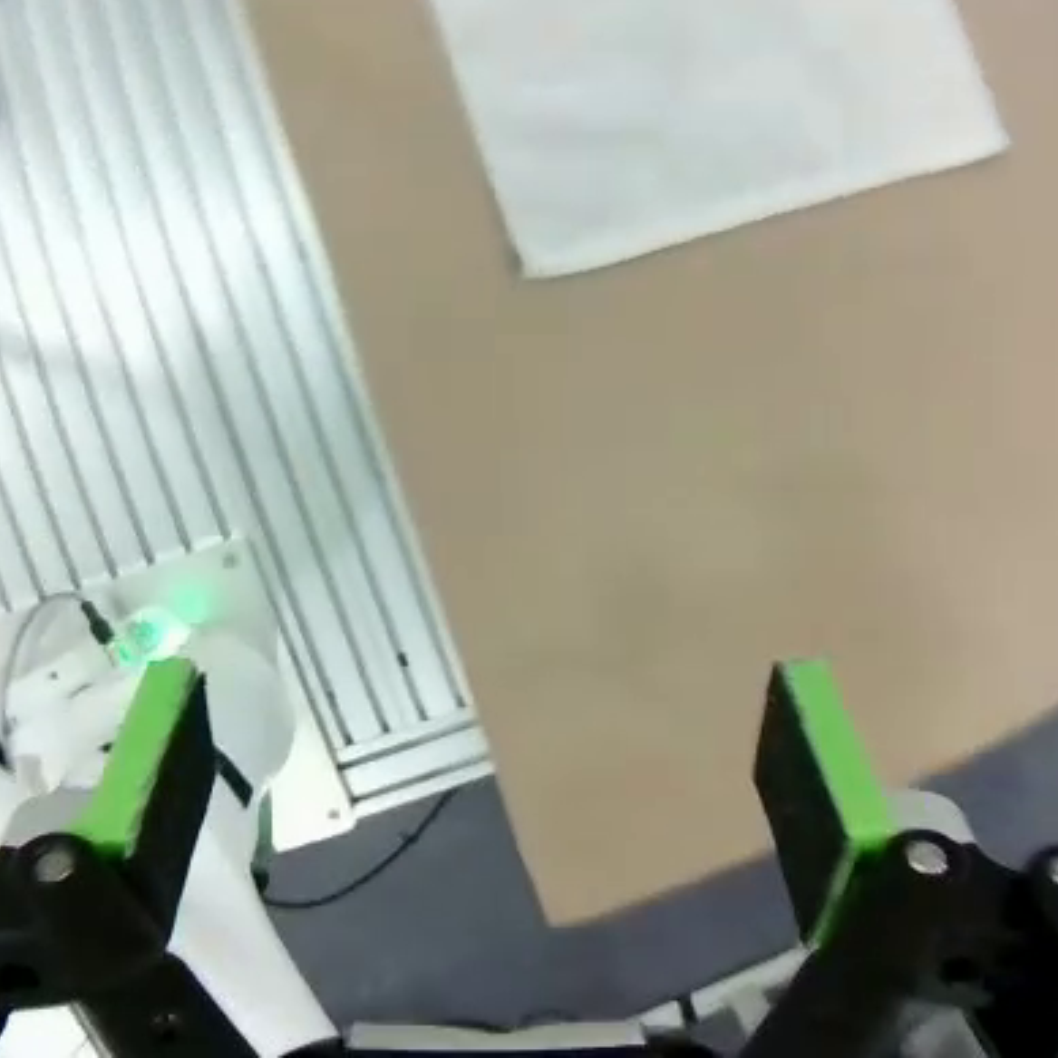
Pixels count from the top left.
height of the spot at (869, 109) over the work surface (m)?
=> 0.000 meters
